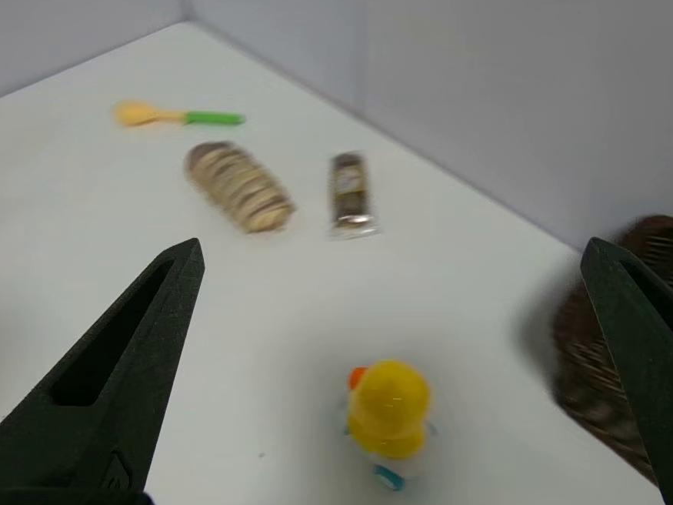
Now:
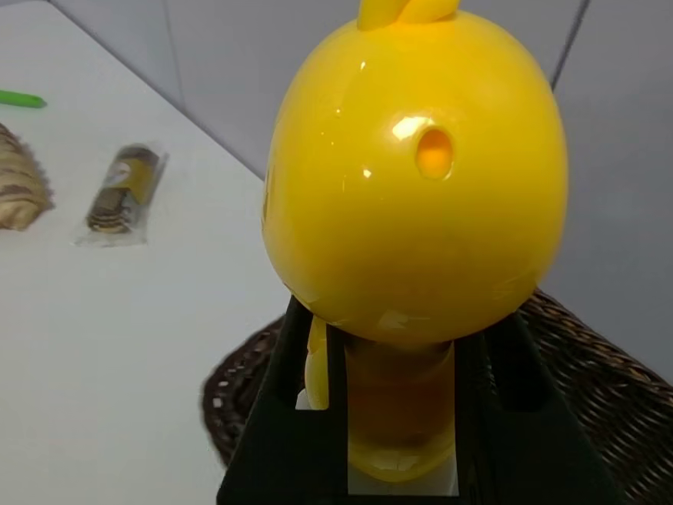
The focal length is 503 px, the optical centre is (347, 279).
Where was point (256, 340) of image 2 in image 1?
[583, 300]
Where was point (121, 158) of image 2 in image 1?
[342, 166]
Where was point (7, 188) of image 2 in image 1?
[273, 199]
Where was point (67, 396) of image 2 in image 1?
[375, 355]
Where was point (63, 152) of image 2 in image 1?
[278, 161]
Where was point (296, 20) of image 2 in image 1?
[520, 46]
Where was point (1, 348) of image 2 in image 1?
[312, 324]
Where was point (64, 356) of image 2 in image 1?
[359, 326]
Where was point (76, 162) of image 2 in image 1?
[293, 170]
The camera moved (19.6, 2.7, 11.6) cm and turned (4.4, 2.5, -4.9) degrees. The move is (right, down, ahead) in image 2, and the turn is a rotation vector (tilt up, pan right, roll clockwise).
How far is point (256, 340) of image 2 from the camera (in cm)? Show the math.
In image 1: (583, 300)
Lens distortion: small
Corrected for the turn = (583, 300) rotated by (-4.4, -2.5, 4.9) degrees = (554, 357)
Parallax in x = 554 − 256 = 298 px
Pixels from centre = 554 − 347 = 207 px
Depth = (focal length × move right − pixels from centre × move ahead) ÷ parallax = (503 × 19.6 − 207 × 11.6) ÷ 298 = (9858.8 − 2401.2) ÷ 298 = 7457.6 ÷ 298 = 25.0 cm
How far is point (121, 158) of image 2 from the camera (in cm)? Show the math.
In image 1: (342, 166)
Lens distortion: small
Corrected for the turn = (342, 166) rotated by (-4.4, -2.5, 4.9) degrees = (328, 205)
Parallax in x = 328 − 121 = 207 px
Pixels from centre = 328 − 347 = -19 px
Depth = (focal length × move right − pixels from centre × move ahead) ÷ parallax = (503 × 19.6 − (-19) × 11.6) ÷ 207 = (9858.8 − (-220.4)) ÷ 207 = 10079.2 ÷ 207 = 48.7 cm
